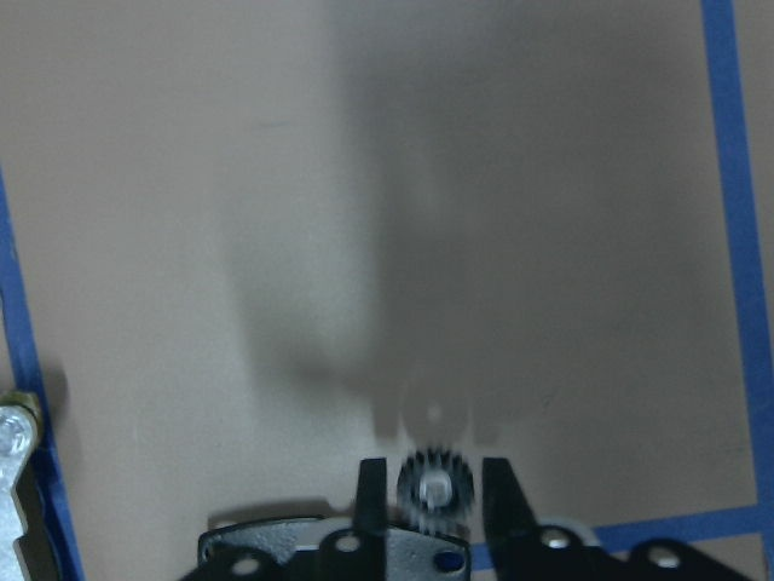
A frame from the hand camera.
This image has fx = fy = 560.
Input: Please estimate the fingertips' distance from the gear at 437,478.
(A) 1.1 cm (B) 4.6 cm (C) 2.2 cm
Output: A
